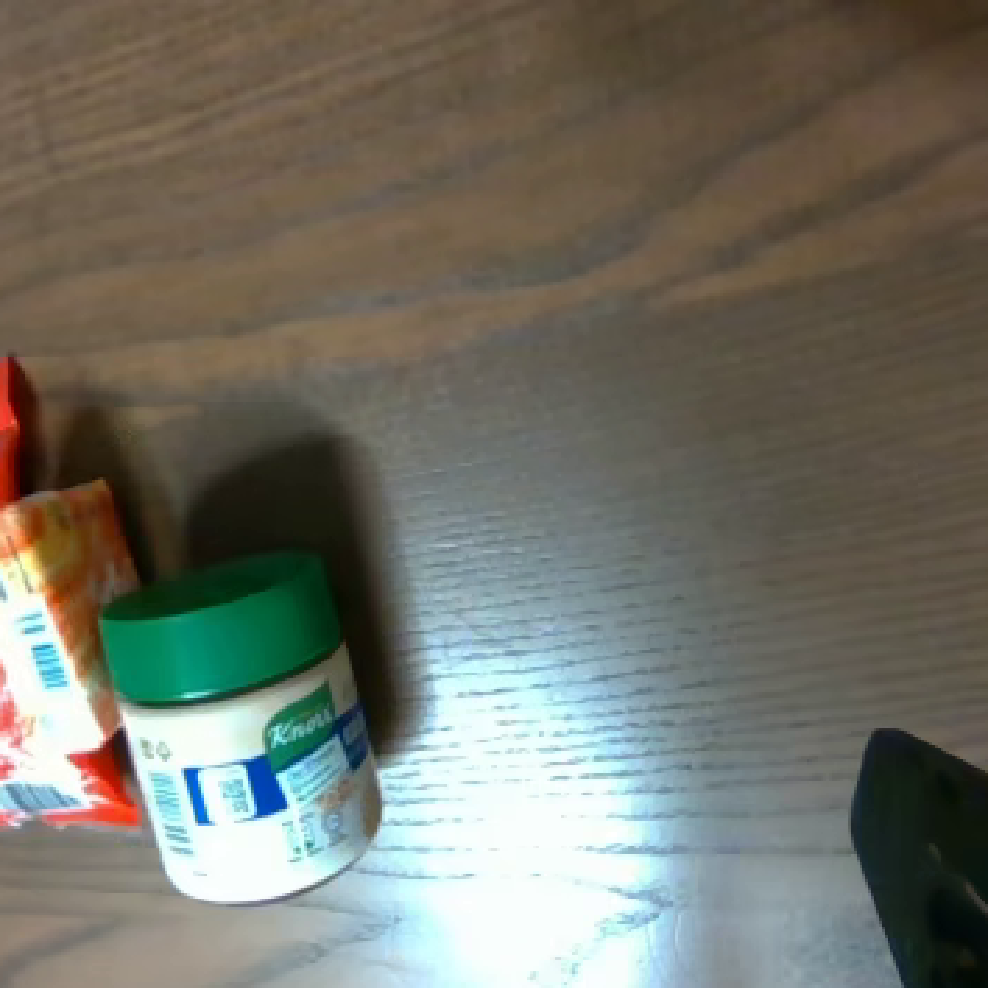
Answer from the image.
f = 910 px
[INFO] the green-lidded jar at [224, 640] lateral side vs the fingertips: left
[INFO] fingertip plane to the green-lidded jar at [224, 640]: 12 centimeters
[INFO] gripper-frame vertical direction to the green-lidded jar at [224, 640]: down
